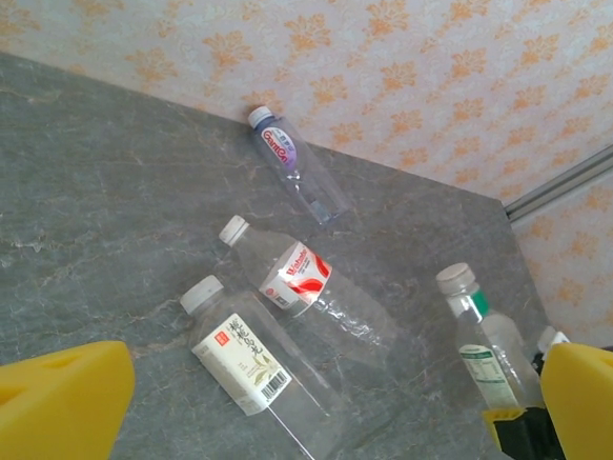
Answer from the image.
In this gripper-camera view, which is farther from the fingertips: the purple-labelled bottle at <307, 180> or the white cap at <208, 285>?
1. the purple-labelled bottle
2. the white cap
1. the purple-labelled bottle
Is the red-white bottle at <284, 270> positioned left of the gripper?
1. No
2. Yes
2. Yes
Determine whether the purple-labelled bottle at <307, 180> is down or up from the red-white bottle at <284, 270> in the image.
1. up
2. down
1. up
